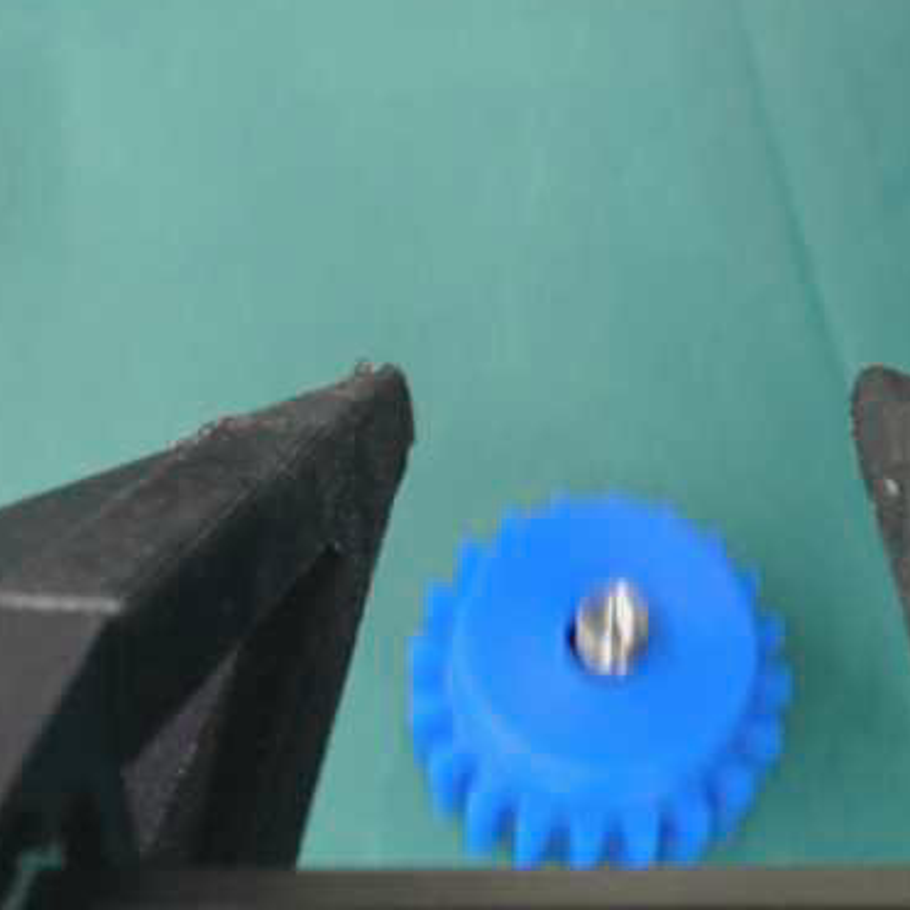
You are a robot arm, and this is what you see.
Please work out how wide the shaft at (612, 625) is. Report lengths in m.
0.012 meters
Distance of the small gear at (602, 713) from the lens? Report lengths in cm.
24.6 centimeters
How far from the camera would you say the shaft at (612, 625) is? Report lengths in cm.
25.1 centimeters
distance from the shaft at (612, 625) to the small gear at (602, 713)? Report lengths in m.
0.014 meters
